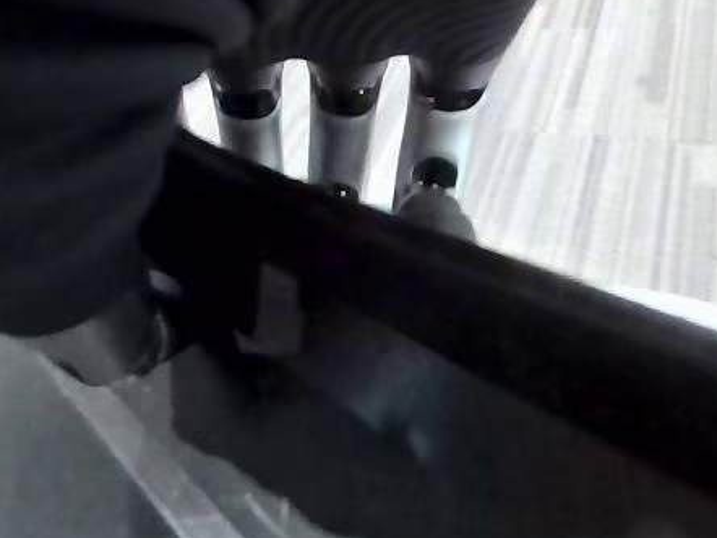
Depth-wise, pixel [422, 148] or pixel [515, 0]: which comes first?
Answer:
Should be pixel [515, 0].
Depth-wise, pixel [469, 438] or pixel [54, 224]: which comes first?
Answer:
Should be pixel [54, 224].
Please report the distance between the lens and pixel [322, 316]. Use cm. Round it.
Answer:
Roughly 9 centimetres.
